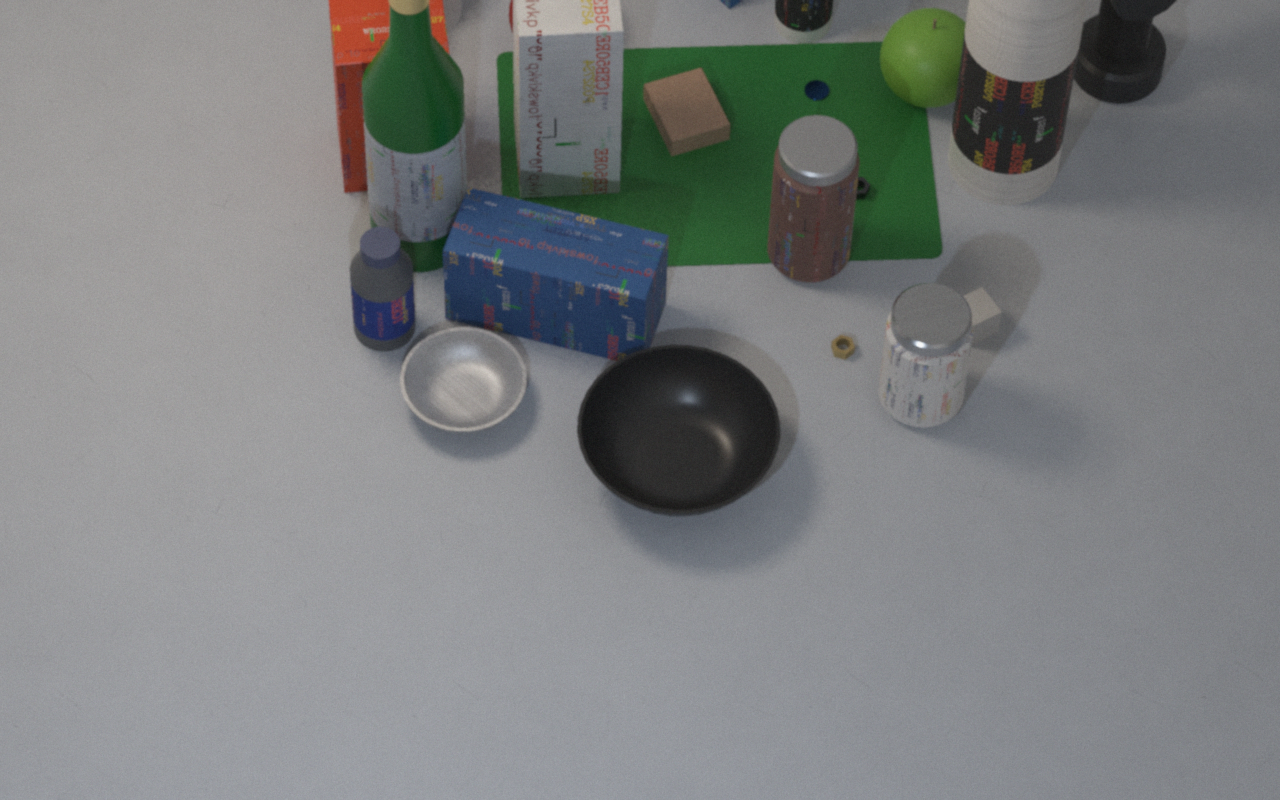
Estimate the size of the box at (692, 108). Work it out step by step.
Real size ≈ 5.5 cm
Endpoints: (657, 126), (716, 97)
Size in pixels = √((716 − 657)² + (126 − 97)²) = 66 px
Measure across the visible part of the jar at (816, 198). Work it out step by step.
Real size ≈ 6.2 cm
Endpoints: (772, 194), (854, 202)
Size in pixels = √((854 − 772)² + (202 − 194)²) = 82 px
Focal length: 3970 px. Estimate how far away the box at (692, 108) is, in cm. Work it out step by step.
Depth = focal length × real size ÷ size in pixels = 3970 × 5.5 ÷ 66 = 330.8 cm
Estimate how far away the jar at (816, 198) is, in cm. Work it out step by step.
Depth = focal length × real size ÷ size in pixels = 3970 × 6.2 ÷ 82 = 300.2 cm
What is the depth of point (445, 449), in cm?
299.2
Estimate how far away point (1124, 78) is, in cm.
316.5
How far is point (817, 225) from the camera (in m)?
3.016
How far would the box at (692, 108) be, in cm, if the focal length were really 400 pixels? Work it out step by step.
Depth = focal length × real size ÷ size in pixels = 400 × 5.5 ÷ 66 = 33.3 cm
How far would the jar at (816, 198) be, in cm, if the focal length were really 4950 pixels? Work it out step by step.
Depth = focal length × real size ÷ size in pixels = 4950 × 6.2 ÷ 82 = 374.3 cm
